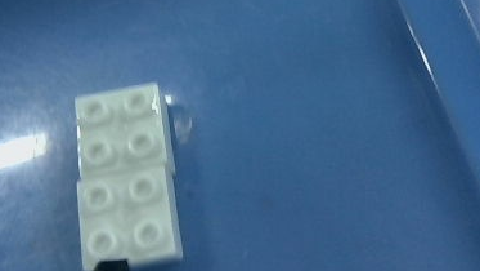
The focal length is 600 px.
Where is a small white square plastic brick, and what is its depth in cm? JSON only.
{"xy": [126, 209], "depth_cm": 21.0}
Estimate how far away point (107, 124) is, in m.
0.223
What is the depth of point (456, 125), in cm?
23.8
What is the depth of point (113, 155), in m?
0.218
